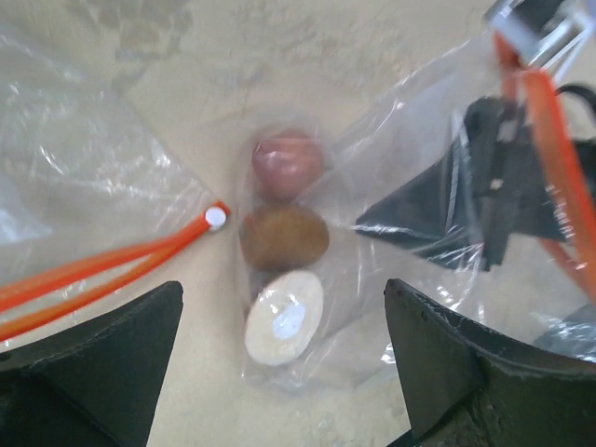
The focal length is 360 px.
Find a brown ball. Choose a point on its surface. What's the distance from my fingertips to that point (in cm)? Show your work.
Where the fingertips would meet: pixel (282, 287), depth ≈ 14.8 cm
Brown ball: pixel (282, 237), depth ≈ 25.9 cm
Forward = object depth - fingertip depth = 25.9 - 14.8 = 11.1 cm
Right of the fingertips ≈ -0.6 cm
Down from the fingertips ≈ -1.7 cm
Distance = √(forward² + right² + down²) = √(11.1² + (-0.6)² + (-1.7)²) = 11.2 cm
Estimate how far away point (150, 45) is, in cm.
27.7
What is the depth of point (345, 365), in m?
0.323
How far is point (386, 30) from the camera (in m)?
0.353
